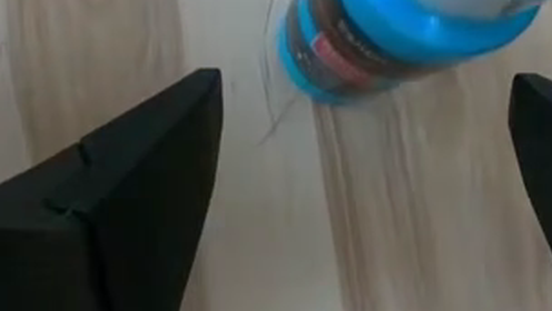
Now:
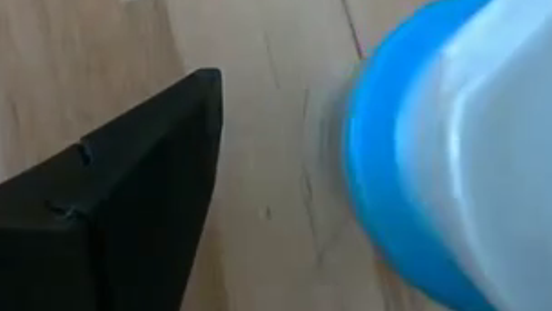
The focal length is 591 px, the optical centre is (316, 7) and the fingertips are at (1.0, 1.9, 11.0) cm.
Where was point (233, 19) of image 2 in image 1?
out of view
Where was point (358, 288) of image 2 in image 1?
[301, 147]
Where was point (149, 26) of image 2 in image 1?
out of view
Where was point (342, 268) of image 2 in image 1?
[289, 136]
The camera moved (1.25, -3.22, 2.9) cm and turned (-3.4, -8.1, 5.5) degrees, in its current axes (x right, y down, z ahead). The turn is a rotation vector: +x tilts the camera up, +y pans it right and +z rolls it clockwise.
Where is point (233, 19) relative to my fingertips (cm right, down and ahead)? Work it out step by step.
Match in image 1: out of view, so can't triangulate
Depth ≈ 13.7 cm
Right of the camera = (x - centre x) · depth / focal length = (233 - 316) · 13.7 / 591 = -1.9 cm
Down from the camera = (y - centre y) · depth / focal length = (19 - 7) · 13.7 / 591 = 0.3 cm
Offset = (right, down, depth) - fingertips = (-1.9, 0.3, 13.7) - (1.0, 1.9, 11.0) = (-2.9, -1.6, 2.7) cm
Between the fingers? no
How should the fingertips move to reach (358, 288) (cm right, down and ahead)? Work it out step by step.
Match in image 1: (301, 147)
Lens distortion: small
With the camera's turn undone = (301, 147) rotated by (3.4, 8.1, -5.5) degrees = (396, 108)
Shift in y = 108 - 288 = -180 px
Pixels from centre = 108 - 7 = 101 px
Depth = (focal length · move down - pixels from centre · move ahead) / shift = (591 · (-3.22) - 101 · 2.9) / (-180) = (-1903.02 - 292.9) / (-180) = -2195.92 / (-180) = 12.2 cm
Right of the camera = (x - centre x) · depth / focal length = (358 - 316) · 12.2 / 591 = 0.9 cm
Down from the camera = (y - centre y) · depth / focal length = (288 - 7) · 12.2 / 591 = 5.8 cm
Offset = (right, down, depth) - fingertips = (0.9, 5.8, 12.2) - (1.0, 1.9, 11.0) = (-0.1, 3.9, 1.2) cm
Between the fingers? no
